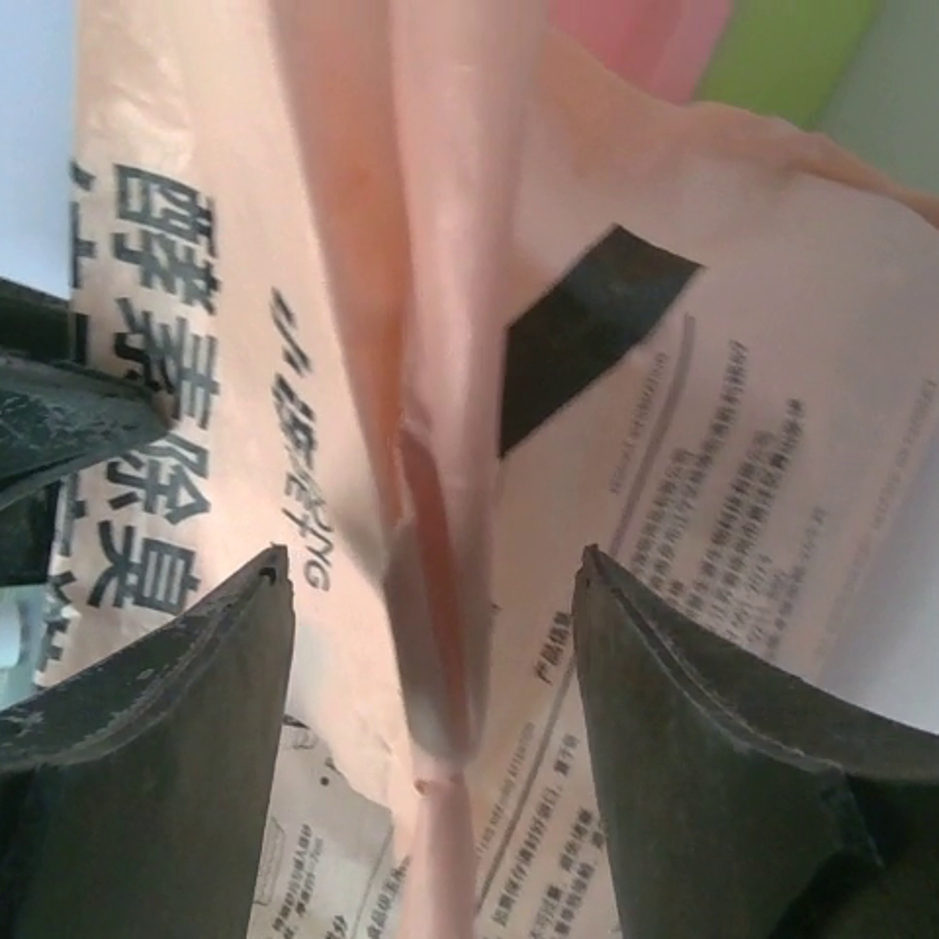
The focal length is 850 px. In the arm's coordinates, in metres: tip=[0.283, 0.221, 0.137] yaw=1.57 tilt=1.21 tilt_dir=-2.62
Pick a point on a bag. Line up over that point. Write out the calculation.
Bag: at (617, 347)
Going straight down, the gripper lands at: (434, 565)
Error right in the picture ≈ 0.012 m
Error up in the picture ≈ 0.042 m
Picture right, in the arm's axes = (cos(yaw), sin(yaw)) = (cos(1.57), sin(1.57)) = (0.001, 1.000)
Picture up, in the arm's axes = (-sin(yaw), cos(yaw)) = (-1.000, 0.001)
Move = error right × picture right + error up × picture up = 0.012 × (0.001, 1.000) + 0.042 × (-1.000, 0.001) = (-0.042, 0.012) m
New position = tip + move = (0.283, 0.221) + (-0.042, 0.012) = (0.241, 0.233) m
Length of the move = √((-0.042)² + 0.012²) = 0.044 m
Lined up to begin with (within 0.02 m)? 0.044 ≥ 0.02, so no
